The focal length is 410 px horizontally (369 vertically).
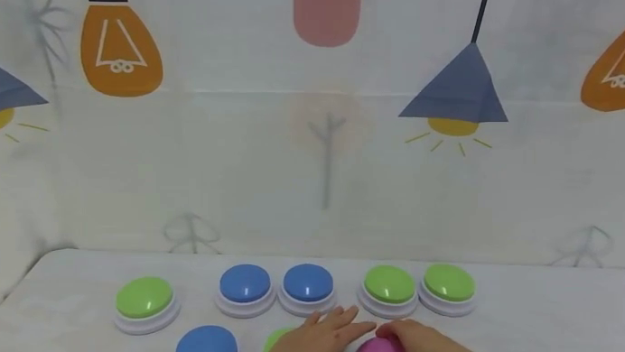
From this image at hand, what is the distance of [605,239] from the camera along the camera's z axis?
26.02 inches

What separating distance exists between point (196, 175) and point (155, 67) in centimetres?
17.9

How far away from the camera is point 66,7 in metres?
0.474

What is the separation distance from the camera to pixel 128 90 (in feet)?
1.707

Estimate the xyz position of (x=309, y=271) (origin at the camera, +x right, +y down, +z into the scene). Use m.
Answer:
(-0.004, 0.159, 0.622)

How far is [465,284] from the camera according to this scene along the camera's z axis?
2.005ft

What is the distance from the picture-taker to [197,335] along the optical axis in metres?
0.502

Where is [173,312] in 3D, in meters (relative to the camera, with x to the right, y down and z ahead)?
(-0.191, 0.208, 0.566)

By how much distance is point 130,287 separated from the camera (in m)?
0.560

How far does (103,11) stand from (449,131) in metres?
0.453

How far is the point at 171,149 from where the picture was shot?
0.575 meters

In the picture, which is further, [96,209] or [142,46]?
[96,209]

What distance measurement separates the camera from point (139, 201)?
2.039 ft

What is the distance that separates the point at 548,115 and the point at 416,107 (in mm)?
175

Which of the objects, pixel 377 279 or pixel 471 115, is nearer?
pixel 471 115

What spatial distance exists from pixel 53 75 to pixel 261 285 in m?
0.422

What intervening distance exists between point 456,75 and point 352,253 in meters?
0.331

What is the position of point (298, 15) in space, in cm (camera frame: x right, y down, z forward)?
(-1.6, -20.4, 47.1)

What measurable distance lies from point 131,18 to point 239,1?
5.02 inches

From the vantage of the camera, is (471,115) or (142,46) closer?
(142,46)

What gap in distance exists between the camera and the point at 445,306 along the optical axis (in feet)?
1.951
